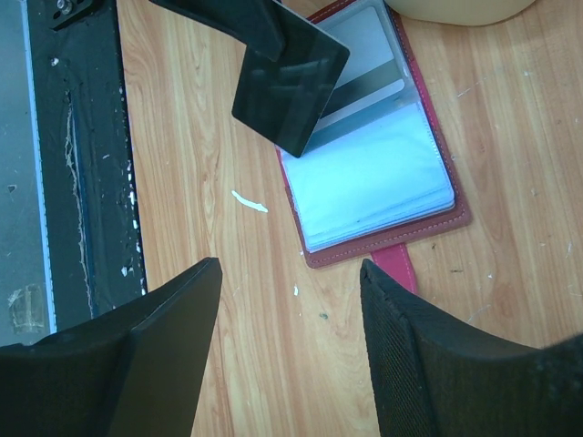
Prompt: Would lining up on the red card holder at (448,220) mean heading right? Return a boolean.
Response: true

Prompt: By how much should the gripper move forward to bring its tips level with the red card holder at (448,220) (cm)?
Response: 6.0 centimeters

